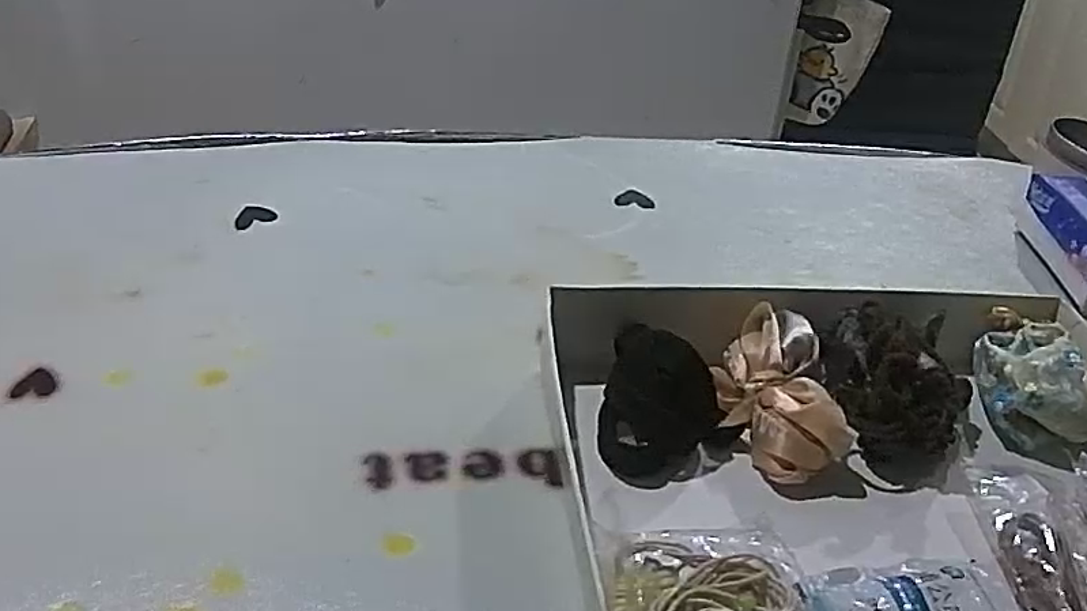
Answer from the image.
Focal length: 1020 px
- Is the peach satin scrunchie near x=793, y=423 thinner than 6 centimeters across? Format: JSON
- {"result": true}
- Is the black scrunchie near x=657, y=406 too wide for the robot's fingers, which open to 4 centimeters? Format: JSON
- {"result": true}
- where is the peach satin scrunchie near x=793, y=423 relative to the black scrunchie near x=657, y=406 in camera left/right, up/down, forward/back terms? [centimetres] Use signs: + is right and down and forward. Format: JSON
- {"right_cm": 6.5, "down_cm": 0.8, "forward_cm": 0.1}
